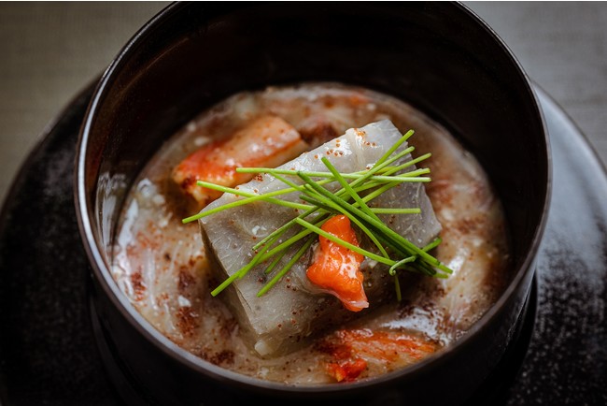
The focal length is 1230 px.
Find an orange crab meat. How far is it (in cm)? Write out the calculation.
Position in the image: (238, 154)
Endpoints: (177, 183), (296, 130)
Size in the image = sqrt((296 - 177)**2 + (183 - 130)**2) = 130 px
True size ~ 2.9 cm
Distance = focal length * true size / size in the image = 1230 * 2.9 / 130 = 27.4 cm
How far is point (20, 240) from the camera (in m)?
0.276
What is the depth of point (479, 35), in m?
0.249
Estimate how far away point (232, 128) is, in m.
0.285
